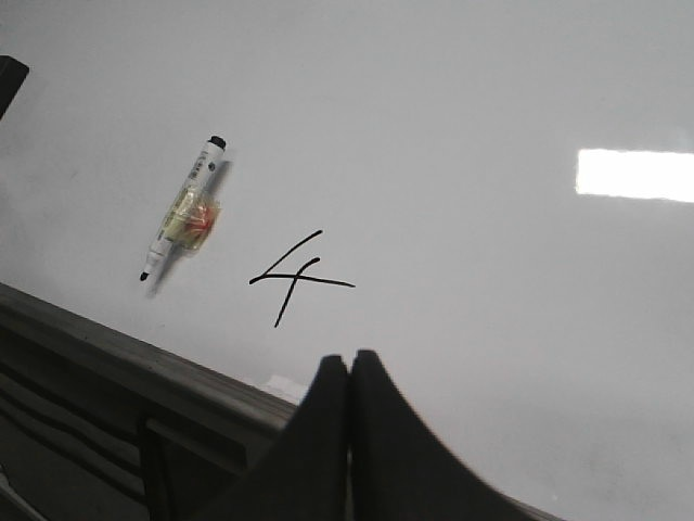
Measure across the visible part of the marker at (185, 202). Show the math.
Physical span ≈ 13.2 cm
Opposite edges: (142, 280), (221, 138)
Span in the image = √((221 − 142)² + (280 − 138)²) = 162 px
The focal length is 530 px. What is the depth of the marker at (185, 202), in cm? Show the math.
Depth = focal length × physical span / span in the image = 530 × 13.2 / 162 = 43.2 cm
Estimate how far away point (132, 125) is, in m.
0.541
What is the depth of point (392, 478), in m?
0.070
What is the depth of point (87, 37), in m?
0.649
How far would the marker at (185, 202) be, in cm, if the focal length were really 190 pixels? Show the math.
Depth = focal length × physical span / span in the image = 190 × 13.2 / 162 = 15.5 cm
